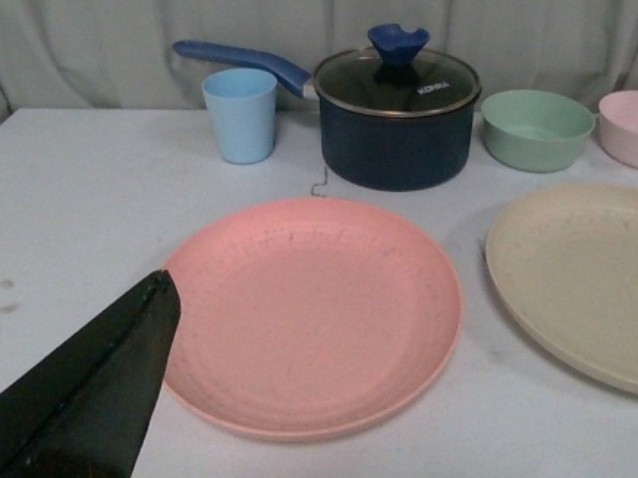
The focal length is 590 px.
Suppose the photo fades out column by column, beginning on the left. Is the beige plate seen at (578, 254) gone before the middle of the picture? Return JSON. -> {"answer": "no"}
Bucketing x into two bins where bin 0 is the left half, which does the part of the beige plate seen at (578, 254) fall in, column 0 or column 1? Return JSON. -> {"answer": "column 1"}
